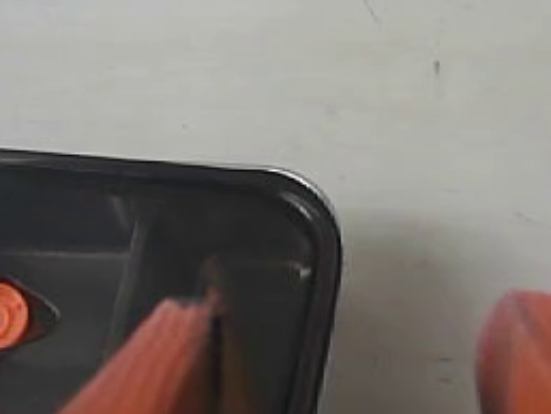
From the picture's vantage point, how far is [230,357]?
0.41 m

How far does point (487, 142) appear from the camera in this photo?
0.51 m

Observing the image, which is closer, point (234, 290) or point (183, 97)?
point (234, 290)

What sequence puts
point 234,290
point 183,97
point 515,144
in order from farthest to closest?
point 183,97 > point 515,144 > point 234,290

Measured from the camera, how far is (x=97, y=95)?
1.845ft

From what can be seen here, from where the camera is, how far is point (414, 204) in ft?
1.63

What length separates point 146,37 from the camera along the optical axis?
1.889ft

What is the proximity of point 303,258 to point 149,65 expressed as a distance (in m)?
0.19

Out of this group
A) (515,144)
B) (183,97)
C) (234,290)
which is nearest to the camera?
(234,290)

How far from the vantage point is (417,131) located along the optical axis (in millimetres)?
516

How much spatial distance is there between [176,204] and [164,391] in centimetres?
35.0

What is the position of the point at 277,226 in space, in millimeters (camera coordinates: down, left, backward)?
(8, -1, -431)

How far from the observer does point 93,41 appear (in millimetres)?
581

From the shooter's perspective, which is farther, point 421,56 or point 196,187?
point 421,56

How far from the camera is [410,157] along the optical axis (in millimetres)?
509

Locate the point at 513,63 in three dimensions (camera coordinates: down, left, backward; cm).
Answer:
(-7.2, -12.1, -52.5)

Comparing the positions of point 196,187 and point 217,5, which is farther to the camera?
point 217,5

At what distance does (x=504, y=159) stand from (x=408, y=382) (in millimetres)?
118

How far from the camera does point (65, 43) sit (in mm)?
583

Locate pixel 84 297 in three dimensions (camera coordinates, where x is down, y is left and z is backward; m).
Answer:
(0.034, 0.074, -0.428)

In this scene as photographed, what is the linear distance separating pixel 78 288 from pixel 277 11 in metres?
0.21

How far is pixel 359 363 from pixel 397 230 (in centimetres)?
6.5
